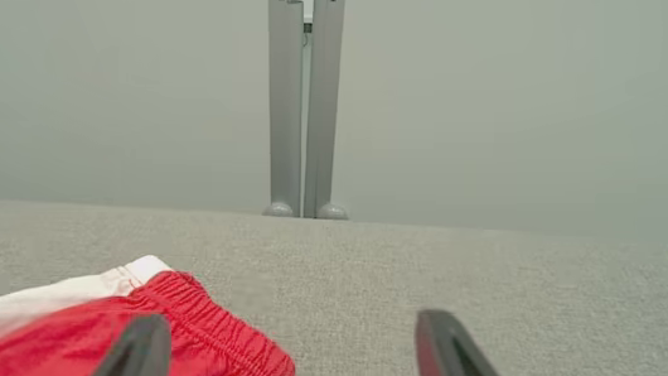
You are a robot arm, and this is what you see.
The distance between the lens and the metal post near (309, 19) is 26.9 inches.
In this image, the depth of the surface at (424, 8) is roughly 26.4 inches.
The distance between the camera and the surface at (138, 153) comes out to 29.1 inches.
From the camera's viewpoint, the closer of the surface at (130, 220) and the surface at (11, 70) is the surface at (130, 220).
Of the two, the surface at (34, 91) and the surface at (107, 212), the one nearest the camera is the surface at (107, 212).
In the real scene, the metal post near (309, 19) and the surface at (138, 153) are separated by 9.9 inches, point to point.
